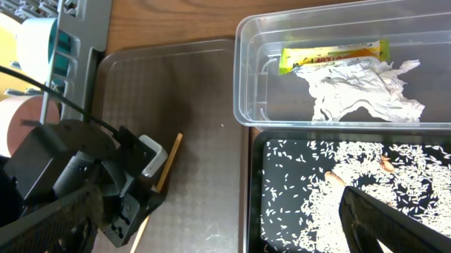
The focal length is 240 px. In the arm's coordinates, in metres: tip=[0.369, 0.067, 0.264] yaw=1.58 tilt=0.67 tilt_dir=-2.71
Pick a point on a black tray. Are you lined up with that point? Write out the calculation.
Black tray: pixel (252, 239)
Spot straight below the gripper: (277, 174)
Error right in the picture ≈ -0.037 m
Error up in the picture ≈ -0.090 m
Picture right, in the arm's axes = (cos(yaw), sin(yaw)) = (cos(1.58), sin(1.58)) = (-0.009, 1.000)
Picture up, in the arm's axes = (-sin(yaw), cos(yaw)) = (-1.000, -0.009)
Move = error right * picture right + error up * picture up = -0.037 * (-0.009, 1.000) + (-0.090) * (-1.000, -0.009) = (0.090, -0.036) m
Goal = tip + move = (0.369, 0.067) + (0.090, -0.036) = (0.459, 0.031) m
Distance to move = sqrt(0.090^2 + (-0.036)^2) = 0.097 m
Lined up (within 0.02 m)? 0.097 >= 0.02, so no
